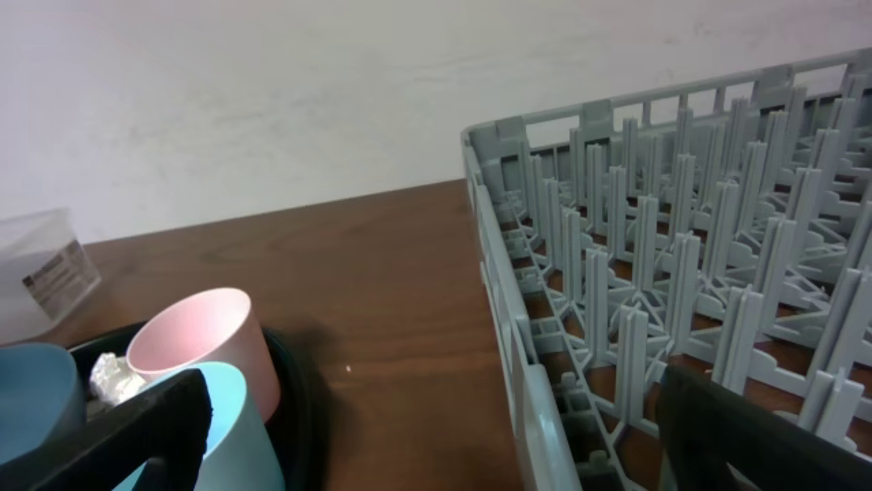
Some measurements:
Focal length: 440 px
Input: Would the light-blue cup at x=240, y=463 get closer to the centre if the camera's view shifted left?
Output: yes
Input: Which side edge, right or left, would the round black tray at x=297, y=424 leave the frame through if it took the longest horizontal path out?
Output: right
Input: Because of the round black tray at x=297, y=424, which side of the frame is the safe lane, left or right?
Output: right
